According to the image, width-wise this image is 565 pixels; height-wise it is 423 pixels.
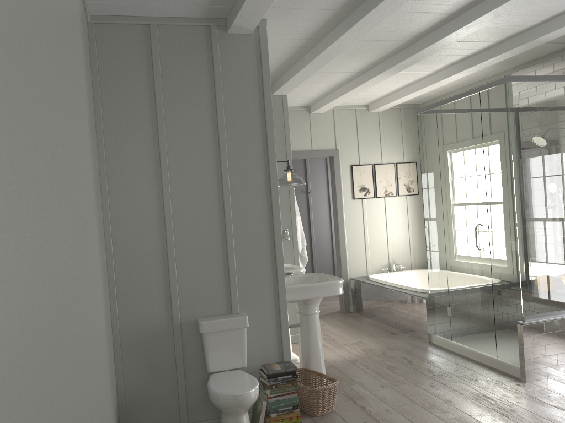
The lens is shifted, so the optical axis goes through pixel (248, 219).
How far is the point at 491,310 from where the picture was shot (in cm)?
411

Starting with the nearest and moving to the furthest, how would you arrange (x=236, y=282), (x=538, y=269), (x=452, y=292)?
(x=236, y=282) < (x=538, y=269) < (x=452, y=292)

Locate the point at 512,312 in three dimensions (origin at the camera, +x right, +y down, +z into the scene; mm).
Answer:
(2104, 741, 3882)

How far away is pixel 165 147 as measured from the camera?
319 centimetres

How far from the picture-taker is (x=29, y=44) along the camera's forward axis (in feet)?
2.73

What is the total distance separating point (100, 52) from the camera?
10.2 ft

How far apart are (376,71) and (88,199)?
12.0ft

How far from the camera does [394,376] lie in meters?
4.08

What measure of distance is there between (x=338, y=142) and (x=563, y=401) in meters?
4.01

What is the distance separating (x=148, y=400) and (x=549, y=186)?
342cm

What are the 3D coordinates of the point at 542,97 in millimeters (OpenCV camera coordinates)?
(2312, -955, 3829)

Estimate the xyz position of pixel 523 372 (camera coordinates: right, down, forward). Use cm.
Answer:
(212, 118, 375)

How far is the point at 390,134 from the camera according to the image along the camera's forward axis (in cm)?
671

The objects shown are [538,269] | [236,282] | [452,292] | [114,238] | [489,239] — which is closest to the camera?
[114,238]

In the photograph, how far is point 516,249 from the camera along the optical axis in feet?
12.4

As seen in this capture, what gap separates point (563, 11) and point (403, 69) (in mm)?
1298

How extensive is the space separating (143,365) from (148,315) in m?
0.33

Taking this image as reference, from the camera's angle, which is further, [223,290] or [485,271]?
[485,271]

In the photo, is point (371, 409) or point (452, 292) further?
point (452, 292)

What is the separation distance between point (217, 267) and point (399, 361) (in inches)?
86.1

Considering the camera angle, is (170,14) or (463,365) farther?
(463,365)

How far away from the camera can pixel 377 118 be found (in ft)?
21.8

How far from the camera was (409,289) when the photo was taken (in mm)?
5411
